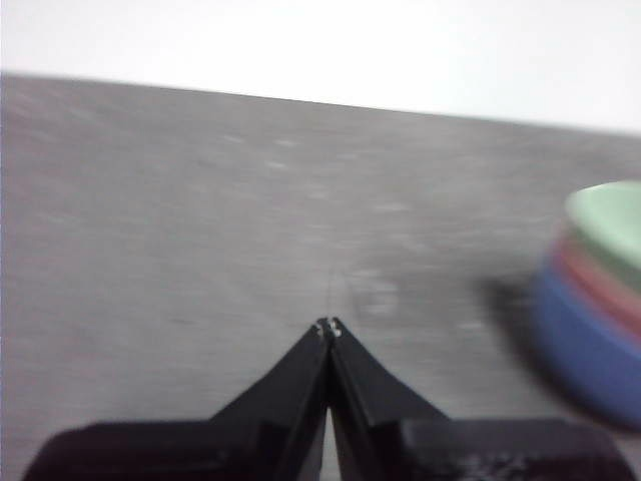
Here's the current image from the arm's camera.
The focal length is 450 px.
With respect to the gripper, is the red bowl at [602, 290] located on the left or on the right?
Right
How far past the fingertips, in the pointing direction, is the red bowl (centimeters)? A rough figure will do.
10 centimetres
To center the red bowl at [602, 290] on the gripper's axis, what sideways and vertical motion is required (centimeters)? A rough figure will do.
14 centimetres to the right, then 3 centimetres down
